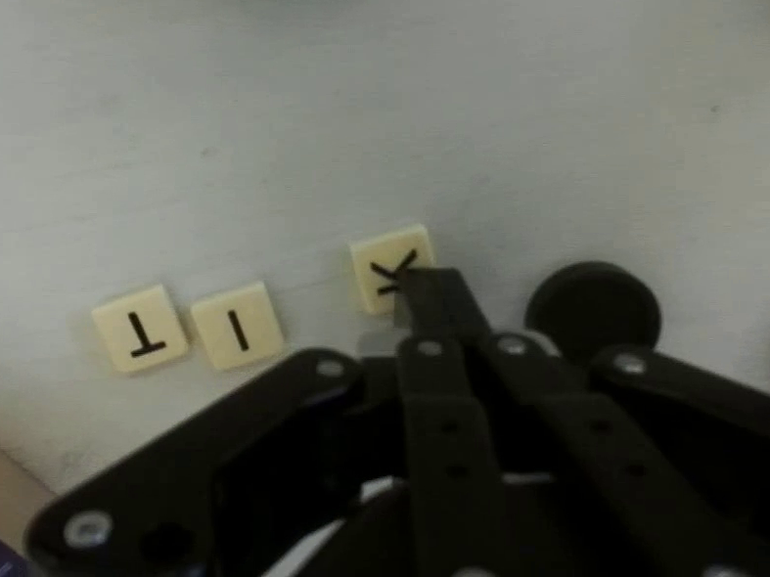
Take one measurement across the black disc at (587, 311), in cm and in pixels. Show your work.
Real size ≈ 3.1 cm
Edges: (526, 326), (654, 295)
Apparent size = √((654 − 526)² + (326 − 295)²) = 132 px
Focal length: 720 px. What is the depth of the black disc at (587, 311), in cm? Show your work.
Depth = focal length × real size ÷ apparent size = 720 × 3.1 ÷ 132 = 16.9 cm
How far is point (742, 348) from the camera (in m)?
0.182
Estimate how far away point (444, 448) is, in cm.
9.3
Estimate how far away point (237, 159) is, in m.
0.164
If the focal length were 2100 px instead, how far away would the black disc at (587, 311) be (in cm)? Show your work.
Depth = focal length × real size ÷ apparent size = 2100 × 3.1 ÷ 132 = 49.3 cm
